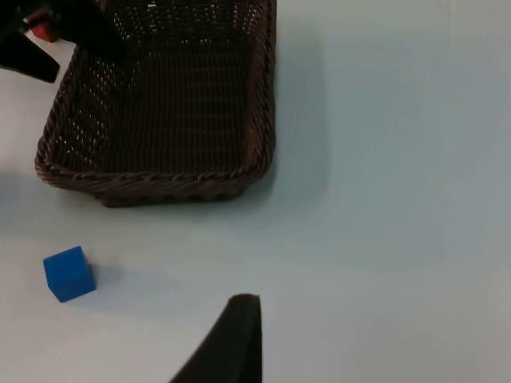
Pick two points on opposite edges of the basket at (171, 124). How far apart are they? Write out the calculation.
Actual span ≈ 18.9 cm
Edges: (57, 93), (273, 93)
Span in pixels = 273 − 57 = 216 px
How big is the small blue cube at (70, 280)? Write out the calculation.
Actual span ≈ 3.6 cm
Edges: (60, 253), (76, 296)
Span in pixels = √((76 − 60)² + (296 − 253)²) = 46 px
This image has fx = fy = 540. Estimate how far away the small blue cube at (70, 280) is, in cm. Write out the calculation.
Depth = focal length × actual span ÷ span in pixels = 540 × 3.6 ÷ 46 = 42.3 cm
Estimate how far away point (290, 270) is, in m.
0.441
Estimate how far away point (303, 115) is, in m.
0.561
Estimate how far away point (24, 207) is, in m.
0.493
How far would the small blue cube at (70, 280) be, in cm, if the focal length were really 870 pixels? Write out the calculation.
Depth = focal length × actual span ÷ span in pixels = 870 × 3.6 ÷ 46 = 68.1 cm
